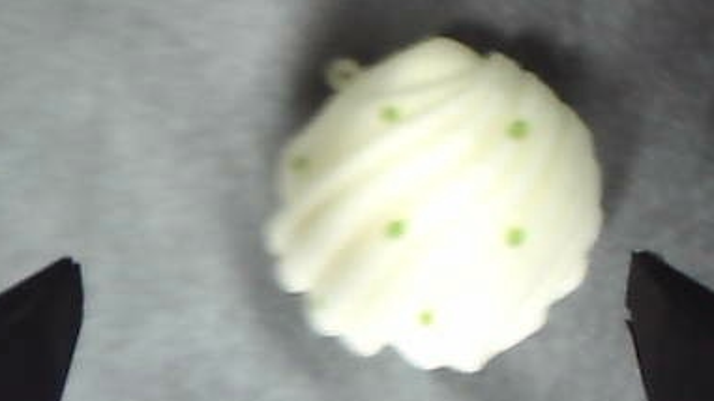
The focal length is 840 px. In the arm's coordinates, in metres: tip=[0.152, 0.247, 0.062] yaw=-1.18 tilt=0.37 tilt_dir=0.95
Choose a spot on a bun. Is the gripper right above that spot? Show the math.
Bun: pixel (439, 199)
Where the gripper would land: (378, 258)
Gap right in the picture ≈ 0.010 m
Gap up in the picture ≈ 0.010 m
Picture right, in the arm's axes = (cos(yaw), sin(yaw)) = (cos(-1.18), sin(-1.18)) = (0.381, -0.925)
Picture up, in the arm's axes = (-sin(yaw), cos(yaw)) = (0.925, 0.381)
Move = gap right * picture right + gap up * picture up = 0.010 * (0.381, -0.925) + 0.010 * (0.925, 0.381) = (0.013, -0.005) m
Target = tip + move = (0.152, 0.247) + (0.013, -0.005) = (0.165, 0.242) m
Distance to move = sqrt(0.013^2 + (-0.005)^2) = 0.014 m
Lined up (within 0.02 m)? 0.014 < 0.02, so yes
